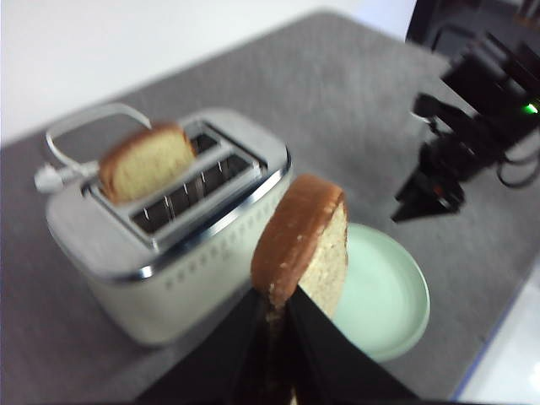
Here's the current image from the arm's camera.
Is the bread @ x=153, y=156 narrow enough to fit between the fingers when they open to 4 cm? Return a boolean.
false
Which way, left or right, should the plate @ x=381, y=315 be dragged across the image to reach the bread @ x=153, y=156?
left
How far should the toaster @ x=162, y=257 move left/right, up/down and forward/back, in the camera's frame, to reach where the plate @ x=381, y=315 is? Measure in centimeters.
right by 24.5, down by 10.3, forward by 17.0
